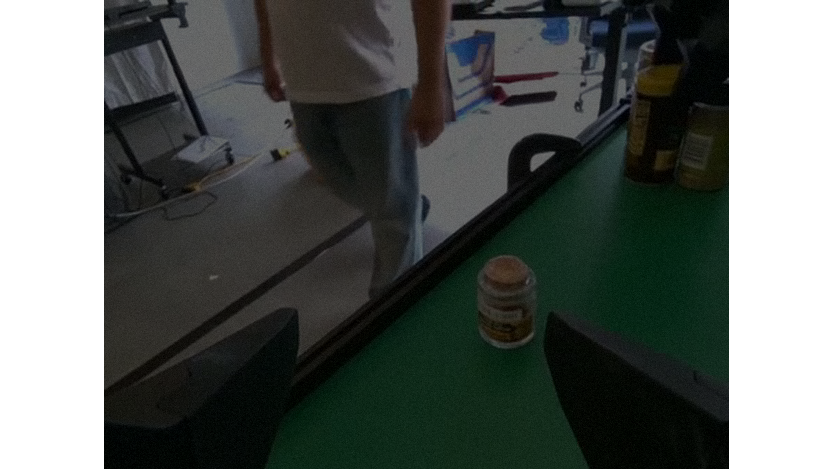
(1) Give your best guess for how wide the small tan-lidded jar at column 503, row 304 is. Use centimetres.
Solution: around 4.0 centimeters
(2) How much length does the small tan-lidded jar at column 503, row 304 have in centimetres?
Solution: around 6.7 centimeters
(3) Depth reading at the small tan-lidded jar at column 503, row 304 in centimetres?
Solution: around 30.2 centimeters
